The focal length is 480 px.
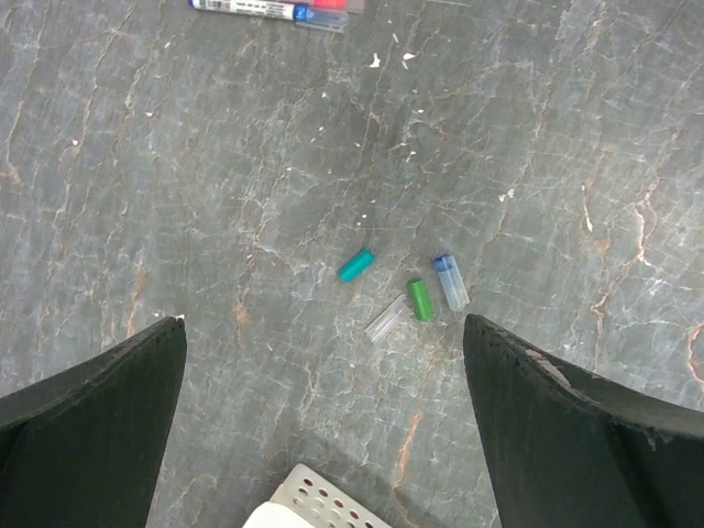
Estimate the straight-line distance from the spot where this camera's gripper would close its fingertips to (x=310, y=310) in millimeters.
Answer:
245

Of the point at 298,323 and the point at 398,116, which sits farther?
the point at 298,323

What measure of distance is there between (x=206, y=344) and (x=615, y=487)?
14.97 inches

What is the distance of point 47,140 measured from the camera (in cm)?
42.1

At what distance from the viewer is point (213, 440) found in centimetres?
41.8

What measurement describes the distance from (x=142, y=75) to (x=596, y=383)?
16.72 inches

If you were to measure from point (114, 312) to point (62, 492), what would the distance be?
386mm

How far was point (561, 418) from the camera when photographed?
87mm

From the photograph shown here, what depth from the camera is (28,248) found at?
1.427ft

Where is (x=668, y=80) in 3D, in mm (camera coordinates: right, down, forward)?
(216, -126, 334)

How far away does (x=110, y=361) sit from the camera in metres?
0.101

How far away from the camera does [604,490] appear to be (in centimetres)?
7.4

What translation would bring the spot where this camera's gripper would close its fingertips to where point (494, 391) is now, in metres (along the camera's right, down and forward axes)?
(0.045, 0.013, -0.028)

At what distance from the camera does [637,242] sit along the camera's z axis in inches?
13.64

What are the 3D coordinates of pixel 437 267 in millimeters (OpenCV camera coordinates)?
(65, 3, 368)

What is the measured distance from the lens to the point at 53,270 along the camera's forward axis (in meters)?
0.432

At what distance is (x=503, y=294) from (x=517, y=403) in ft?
0.886

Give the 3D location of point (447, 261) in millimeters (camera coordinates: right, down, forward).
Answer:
(71, -2, 364)

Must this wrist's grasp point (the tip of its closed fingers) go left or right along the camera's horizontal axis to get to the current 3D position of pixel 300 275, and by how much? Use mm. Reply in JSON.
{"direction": "left", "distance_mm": 33}

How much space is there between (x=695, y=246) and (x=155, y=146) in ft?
1.391

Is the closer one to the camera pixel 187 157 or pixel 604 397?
pixel 604 397

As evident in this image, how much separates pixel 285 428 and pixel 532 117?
0.316 m

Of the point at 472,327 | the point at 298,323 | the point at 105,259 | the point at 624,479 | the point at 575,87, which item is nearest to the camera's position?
the point at 624,479

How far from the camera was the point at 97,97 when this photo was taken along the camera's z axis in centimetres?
40.9

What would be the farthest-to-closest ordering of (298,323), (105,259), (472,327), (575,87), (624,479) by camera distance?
(105,259), (298,323), (575,87), (472,327), (624,479)

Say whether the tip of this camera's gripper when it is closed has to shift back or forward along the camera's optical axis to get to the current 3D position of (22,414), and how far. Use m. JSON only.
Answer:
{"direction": "back", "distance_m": 0.075}

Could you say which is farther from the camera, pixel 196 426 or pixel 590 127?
pixel 196 426
